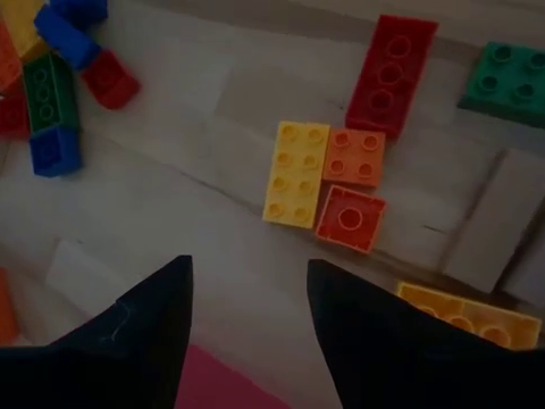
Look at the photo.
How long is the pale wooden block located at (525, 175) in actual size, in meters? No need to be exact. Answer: 0.08 meters.
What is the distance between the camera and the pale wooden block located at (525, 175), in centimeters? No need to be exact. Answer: 19 centimeters.
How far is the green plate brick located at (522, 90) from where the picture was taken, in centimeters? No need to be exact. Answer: 19 centimeters.
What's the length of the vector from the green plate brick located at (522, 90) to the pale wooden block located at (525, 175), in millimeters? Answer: 45 millimeters.
